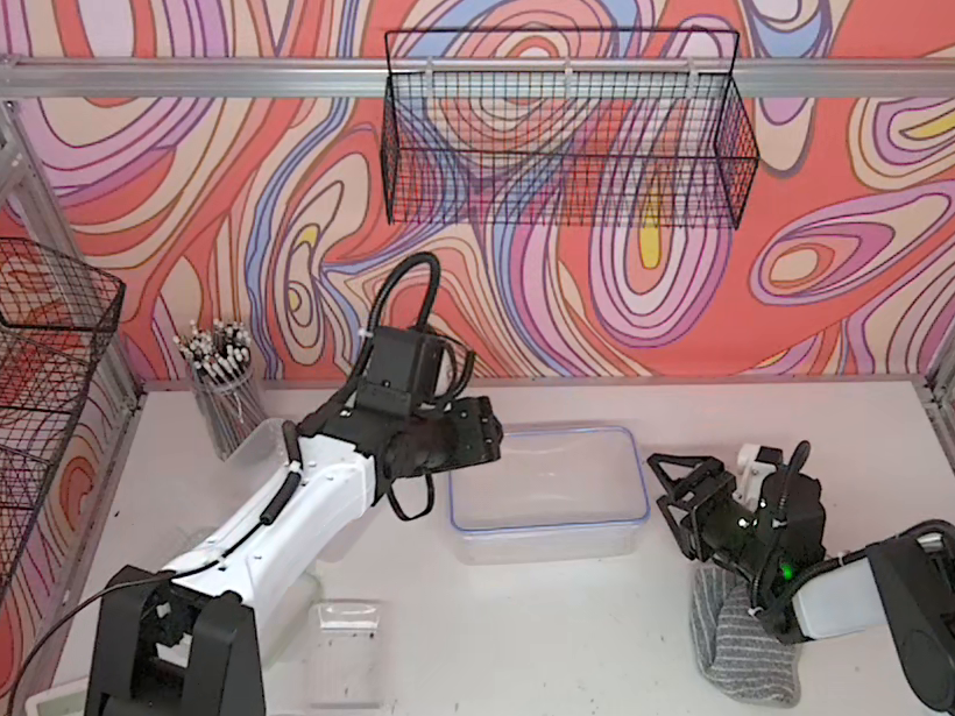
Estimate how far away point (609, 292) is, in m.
1.16
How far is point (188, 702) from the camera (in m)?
0.50
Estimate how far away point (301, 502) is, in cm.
59.0
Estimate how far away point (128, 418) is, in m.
1.24
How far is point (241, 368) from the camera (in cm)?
103.0
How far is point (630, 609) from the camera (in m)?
0.99
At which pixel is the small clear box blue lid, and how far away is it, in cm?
(341, 674), 94.9 cm
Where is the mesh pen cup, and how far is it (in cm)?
(218, 354), 100.7 cm
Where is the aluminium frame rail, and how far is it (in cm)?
(8, 78), 89.3 cm
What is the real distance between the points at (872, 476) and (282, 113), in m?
0.86
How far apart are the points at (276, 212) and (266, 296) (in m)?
0.13
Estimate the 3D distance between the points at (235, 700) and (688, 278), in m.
0.85
